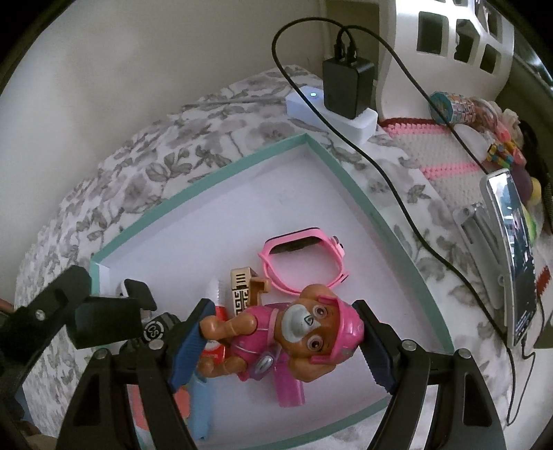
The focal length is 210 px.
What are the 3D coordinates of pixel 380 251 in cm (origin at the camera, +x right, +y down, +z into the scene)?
(8.1, 0.6, 15.9)

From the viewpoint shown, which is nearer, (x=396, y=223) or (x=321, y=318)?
(x=321, y=318)

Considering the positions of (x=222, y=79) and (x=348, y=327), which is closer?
(x=348, y=327)

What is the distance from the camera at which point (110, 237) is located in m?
0.225

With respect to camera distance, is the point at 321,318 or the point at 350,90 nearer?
the point at 321,318

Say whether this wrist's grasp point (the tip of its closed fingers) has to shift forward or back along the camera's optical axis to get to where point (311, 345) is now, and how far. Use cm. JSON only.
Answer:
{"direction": "back", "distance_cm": 4.8}

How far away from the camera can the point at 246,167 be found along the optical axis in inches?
7.73

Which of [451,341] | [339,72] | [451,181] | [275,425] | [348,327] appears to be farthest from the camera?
[451,181]

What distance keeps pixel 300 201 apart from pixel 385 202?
0.265 ft

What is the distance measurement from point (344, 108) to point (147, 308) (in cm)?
27.5

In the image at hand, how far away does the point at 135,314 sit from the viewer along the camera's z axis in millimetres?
111

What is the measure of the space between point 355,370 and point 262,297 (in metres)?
0.092

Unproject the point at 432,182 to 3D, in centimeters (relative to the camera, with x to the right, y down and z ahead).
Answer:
(17.2, -6.9, 18.8)

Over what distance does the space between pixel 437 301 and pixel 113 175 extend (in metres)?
0.497

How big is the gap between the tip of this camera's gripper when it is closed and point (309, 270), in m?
0.044

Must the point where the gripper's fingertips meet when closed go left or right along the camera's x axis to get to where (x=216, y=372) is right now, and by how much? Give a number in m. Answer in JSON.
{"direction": "left", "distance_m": 0.034}

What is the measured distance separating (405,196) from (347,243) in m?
0.082

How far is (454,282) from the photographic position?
0.138 metres

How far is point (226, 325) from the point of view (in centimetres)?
9.1

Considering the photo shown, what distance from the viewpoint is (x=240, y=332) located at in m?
0.090

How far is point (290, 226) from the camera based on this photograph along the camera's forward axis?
18.3 centimetres

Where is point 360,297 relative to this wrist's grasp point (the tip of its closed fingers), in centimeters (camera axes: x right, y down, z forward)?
(6.0, 0.4, 2.1)

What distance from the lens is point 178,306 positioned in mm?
171

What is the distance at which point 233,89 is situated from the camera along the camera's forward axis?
1.042 ft

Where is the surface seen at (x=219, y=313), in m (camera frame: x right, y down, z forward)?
(-0.044, 0.049, 0.143)

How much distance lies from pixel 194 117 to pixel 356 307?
0.369 meters

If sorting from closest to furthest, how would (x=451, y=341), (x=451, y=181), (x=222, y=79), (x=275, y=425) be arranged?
(x=451, y=341)
(x=275, y=425)
(x=451, y=181)
(x=222, y=79)
